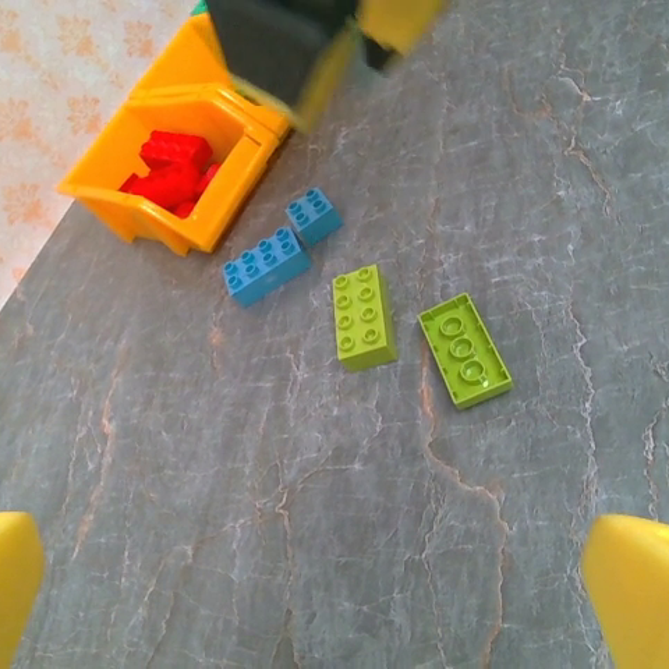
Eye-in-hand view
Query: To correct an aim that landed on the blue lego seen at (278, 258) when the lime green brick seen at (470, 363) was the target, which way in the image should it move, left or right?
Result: Right
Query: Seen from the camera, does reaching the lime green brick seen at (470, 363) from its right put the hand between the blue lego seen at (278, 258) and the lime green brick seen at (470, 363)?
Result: No
